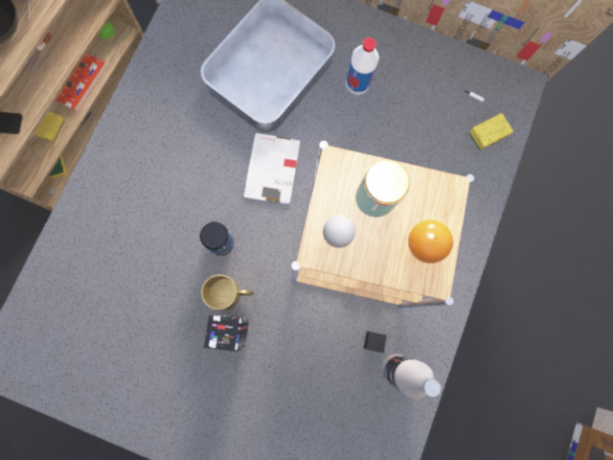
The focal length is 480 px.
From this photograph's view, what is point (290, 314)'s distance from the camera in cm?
119.4

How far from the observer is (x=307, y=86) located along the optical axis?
126.0 cm

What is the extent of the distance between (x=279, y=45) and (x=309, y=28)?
0.312ft

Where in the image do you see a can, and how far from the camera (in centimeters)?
(382,188), 75.7 centimeters

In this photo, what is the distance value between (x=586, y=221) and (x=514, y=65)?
1.141 metres

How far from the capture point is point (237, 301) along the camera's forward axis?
3.802 feet

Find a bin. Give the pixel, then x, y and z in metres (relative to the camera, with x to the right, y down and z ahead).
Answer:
(268, 63), at (-0.103, -0.454, 1.307)

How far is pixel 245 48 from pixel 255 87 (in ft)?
0.389

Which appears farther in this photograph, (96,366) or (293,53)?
(293,53)

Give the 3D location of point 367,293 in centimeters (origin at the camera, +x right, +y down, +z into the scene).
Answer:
(15.2, 16.0, 119.9)

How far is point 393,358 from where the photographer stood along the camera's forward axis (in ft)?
3.687

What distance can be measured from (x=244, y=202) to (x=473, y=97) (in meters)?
0.686

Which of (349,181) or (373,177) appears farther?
(349,181)

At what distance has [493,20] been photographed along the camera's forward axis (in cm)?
122.3

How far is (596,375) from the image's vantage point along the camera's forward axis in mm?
2033

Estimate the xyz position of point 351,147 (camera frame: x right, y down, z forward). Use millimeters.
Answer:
(119, -221, 1277)

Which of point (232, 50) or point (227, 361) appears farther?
point (232, 50)

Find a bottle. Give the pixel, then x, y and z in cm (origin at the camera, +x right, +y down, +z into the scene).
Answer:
(410, 377), at (20.9, 29.6, 96.3)

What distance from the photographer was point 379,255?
84.9 centimetres

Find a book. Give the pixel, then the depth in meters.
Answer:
(272, 169), 1.247 meters

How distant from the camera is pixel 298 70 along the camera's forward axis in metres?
1.307
